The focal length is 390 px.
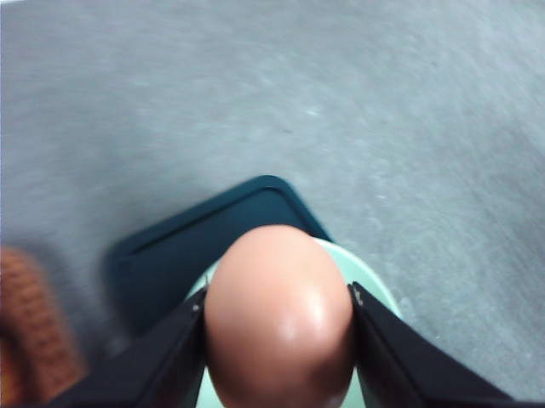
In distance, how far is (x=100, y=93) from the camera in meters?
0.376

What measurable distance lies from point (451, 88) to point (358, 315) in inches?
17.18

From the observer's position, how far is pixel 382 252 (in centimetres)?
33.9

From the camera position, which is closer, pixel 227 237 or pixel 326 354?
pixel 326 354

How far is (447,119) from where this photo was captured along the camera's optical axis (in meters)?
0.438

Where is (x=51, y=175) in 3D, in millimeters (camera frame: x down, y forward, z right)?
(-23, 323, -193)

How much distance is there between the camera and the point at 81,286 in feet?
0.916

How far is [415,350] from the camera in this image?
0.282 feet

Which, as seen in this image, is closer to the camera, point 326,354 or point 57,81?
point 326,354

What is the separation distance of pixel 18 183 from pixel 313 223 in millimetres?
244

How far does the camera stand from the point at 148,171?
0.341 meters

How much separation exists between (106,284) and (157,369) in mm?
227

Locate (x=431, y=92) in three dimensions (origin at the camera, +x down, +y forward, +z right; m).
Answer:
(-0.131, 0.458, 0.174)

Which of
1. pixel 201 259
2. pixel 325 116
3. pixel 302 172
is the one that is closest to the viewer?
pixel 201 259

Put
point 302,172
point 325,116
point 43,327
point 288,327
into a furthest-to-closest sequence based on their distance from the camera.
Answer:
point 325,116 > point 302,172 > point 43,327 > point 288,327

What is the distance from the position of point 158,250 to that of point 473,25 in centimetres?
52.3

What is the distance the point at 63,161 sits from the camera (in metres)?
0.332

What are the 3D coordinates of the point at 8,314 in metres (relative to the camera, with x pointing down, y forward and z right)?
(0.060, 0.211, -0.150)

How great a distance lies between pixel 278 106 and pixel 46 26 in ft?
0.850

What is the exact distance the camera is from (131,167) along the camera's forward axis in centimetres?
34.0

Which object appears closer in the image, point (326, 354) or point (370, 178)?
point (326, 354)

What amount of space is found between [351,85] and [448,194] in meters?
0.163

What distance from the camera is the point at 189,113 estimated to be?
0.382 metres
